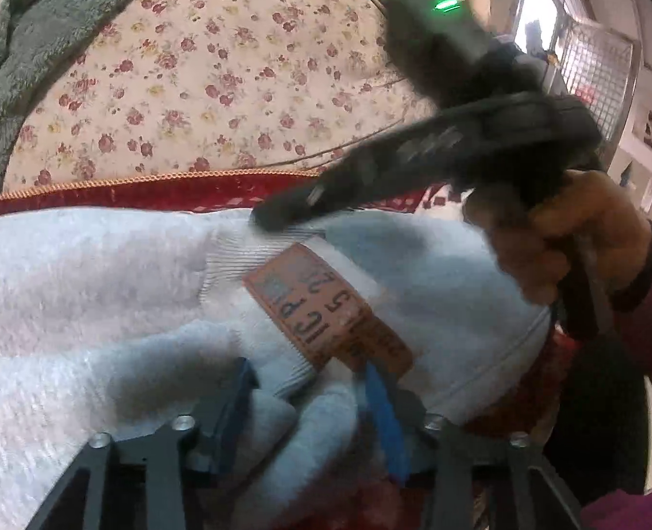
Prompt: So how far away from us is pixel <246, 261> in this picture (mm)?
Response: Roughly 146 millimeters.

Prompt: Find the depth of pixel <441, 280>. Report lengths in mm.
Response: Roughly 232 millimeters.

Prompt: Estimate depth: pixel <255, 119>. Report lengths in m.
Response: Roughly 0.452 meters.

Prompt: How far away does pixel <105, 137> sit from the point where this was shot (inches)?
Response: Roughly 12.6 inches.

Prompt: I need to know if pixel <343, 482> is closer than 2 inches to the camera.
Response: No.

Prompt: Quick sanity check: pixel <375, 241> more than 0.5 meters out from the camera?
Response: No.

